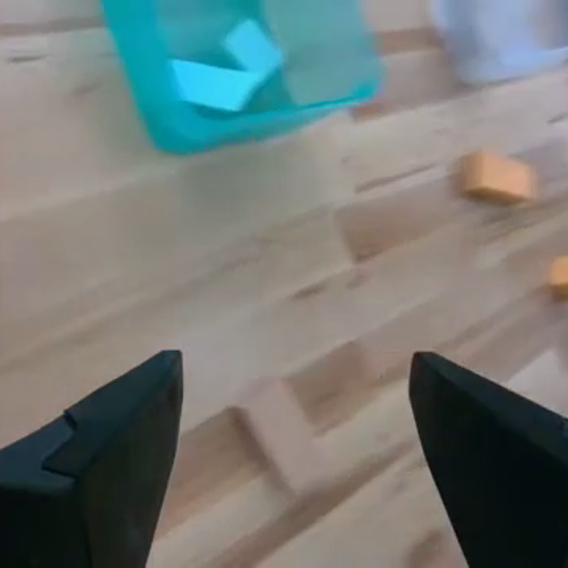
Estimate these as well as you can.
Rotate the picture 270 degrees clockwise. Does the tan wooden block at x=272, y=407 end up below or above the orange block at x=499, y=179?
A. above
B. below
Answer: B
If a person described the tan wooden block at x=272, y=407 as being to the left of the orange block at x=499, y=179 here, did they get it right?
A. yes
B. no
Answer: A
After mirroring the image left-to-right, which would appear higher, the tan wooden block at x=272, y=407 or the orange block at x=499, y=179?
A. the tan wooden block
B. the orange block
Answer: B
